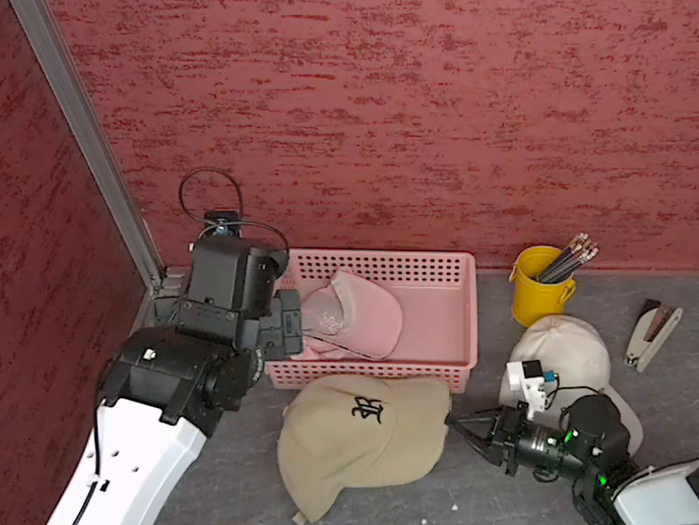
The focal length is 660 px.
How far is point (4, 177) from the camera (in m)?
0.846
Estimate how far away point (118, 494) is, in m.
0.430
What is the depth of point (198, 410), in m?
0.471
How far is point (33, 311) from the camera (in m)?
0.909
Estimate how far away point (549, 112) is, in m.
1.008
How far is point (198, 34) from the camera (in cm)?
92.2
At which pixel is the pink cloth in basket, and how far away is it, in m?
(349, 318), 1.135 m
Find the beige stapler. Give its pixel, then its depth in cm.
(653, 326), 112.7 cm
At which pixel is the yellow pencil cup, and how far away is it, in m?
(535, 299), 1.101 m
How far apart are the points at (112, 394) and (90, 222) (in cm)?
72.6
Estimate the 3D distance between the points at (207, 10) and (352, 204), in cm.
37.6
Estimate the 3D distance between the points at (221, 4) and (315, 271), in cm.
45.3
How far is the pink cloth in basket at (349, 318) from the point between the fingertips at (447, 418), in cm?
34.7
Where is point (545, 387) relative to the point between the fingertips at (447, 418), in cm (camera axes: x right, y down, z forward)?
12.9, -4.0, 0.4
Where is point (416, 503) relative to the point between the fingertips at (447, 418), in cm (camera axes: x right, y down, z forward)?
-4.3, 13.2, 7.7
